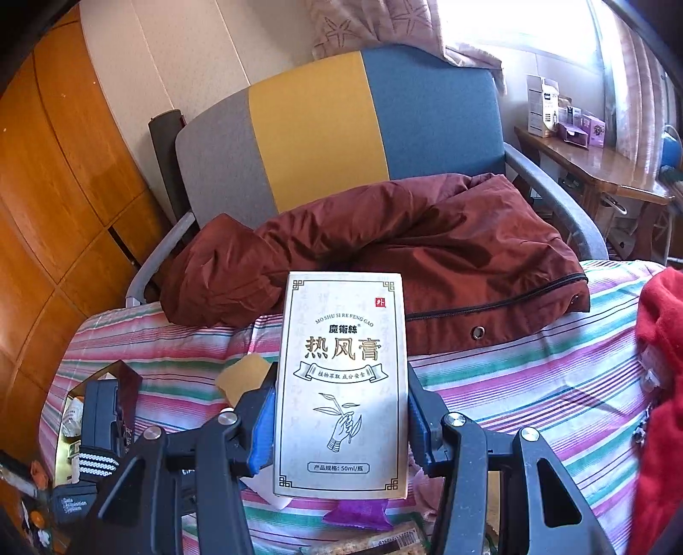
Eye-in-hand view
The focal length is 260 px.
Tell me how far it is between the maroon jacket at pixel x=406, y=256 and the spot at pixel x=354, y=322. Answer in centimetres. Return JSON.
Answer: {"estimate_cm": 17.6}
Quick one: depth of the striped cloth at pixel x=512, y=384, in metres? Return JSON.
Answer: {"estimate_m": 0.209}
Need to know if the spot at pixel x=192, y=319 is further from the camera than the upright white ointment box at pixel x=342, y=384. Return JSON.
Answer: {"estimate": true}
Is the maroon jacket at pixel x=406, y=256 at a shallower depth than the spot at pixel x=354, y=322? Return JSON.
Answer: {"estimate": false}
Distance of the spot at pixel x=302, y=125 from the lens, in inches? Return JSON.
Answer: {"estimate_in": 25.3}
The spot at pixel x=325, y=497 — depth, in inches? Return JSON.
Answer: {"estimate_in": 3.0}
